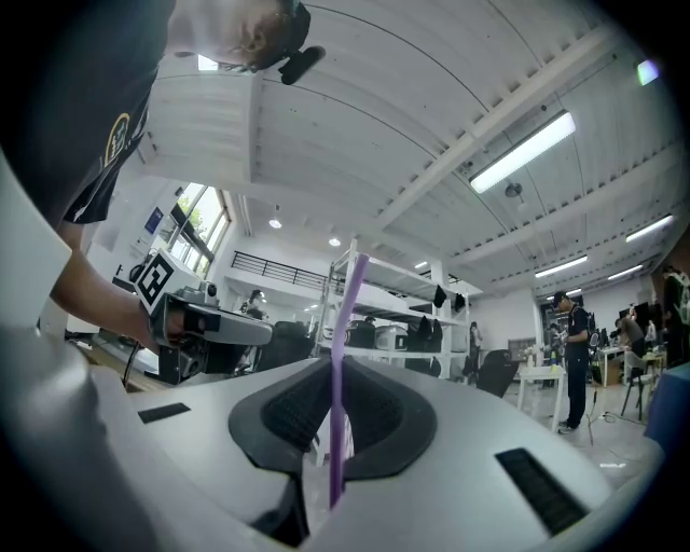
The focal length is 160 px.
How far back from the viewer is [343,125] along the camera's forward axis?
1232 mm

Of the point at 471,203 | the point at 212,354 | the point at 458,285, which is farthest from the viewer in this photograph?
the point at 458,285

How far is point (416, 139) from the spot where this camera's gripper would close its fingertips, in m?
1.91

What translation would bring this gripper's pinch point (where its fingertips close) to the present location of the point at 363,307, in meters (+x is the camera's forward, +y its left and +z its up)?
(1.528, -0.196, -0.271)

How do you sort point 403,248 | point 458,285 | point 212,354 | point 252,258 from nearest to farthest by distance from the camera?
point 212,354
point 403,248
point 458,285
point 252,258

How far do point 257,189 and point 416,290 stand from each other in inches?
101.50

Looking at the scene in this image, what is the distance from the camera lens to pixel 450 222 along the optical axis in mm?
2199

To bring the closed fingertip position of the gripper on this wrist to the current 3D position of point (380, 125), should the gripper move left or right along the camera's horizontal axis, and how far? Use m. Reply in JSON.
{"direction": "right", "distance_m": 0.330}

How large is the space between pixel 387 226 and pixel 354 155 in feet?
3.94

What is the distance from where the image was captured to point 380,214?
7.666ft

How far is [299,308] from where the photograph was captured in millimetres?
7572

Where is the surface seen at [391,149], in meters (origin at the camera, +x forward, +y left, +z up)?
(1.397, -0.478, 1.301)

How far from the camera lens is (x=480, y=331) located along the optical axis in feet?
13.76

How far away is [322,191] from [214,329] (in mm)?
2274

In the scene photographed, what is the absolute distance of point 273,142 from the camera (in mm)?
1420

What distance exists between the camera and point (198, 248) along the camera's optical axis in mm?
3995

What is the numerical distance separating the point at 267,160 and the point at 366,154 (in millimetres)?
1175

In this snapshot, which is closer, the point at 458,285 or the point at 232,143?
the point at 232,143

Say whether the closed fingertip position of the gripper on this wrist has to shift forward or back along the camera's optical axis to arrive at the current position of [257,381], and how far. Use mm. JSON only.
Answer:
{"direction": "back", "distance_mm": 39}

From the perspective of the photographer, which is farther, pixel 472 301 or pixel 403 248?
pixel 472 301

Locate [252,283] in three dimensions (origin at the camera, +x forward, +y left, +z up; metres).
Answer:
(6.465, 3.967, -0.301)

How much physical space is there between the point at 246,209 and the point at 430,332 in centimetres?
672.0

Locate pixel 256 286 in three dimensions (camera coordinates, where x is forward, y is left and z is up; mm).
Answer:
(6554, 3861, -444)

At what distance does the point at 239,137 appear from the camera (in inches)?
52.21

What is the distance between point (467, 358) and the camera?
5.826 ft

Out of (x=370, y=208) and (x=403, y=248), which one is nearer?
(x=370, y=208)

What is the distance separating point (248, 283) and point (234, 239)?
6.387ft
